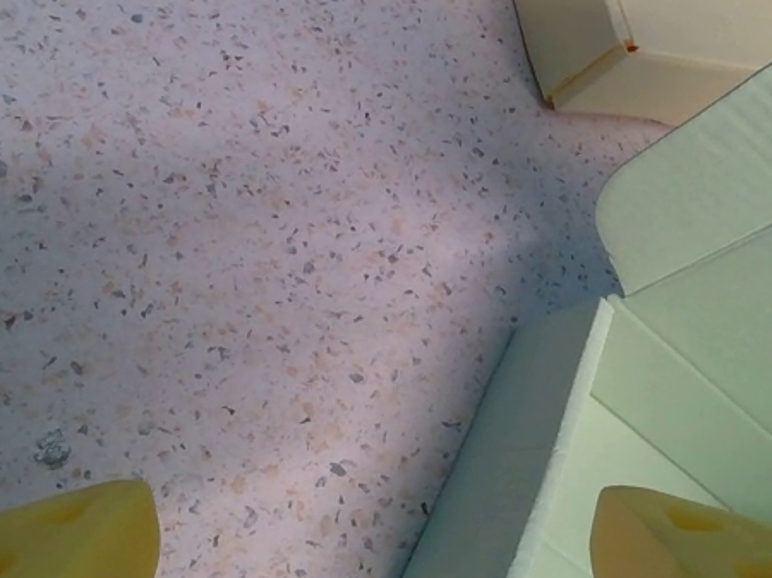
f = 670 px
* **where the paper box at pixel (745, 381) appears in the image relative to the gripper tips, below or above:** above
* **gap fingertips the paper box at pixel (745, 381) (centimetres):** 15.0
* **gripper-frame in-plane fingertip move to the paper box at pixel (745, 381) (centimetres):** right: 10.9 / down: 4.4
